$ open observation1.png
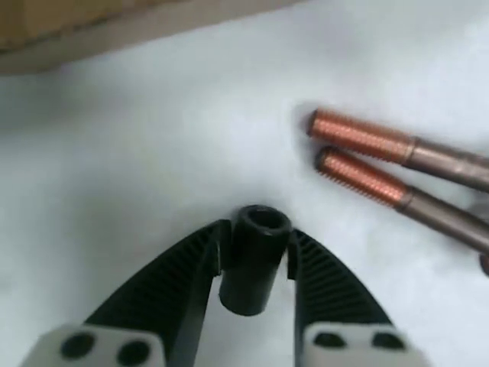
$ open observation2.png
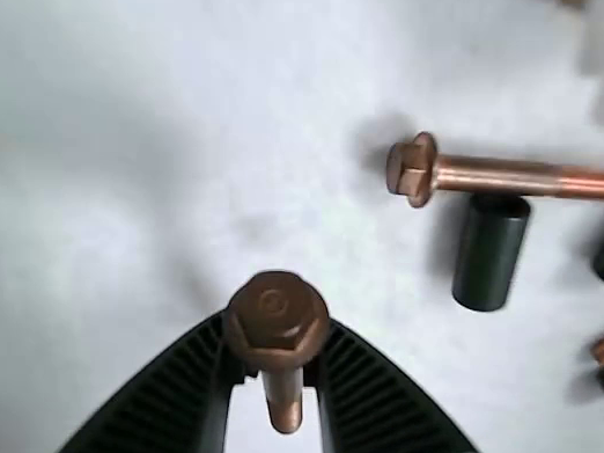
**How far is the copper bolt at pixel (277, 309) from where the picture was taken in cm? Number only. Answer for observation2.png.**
10.4

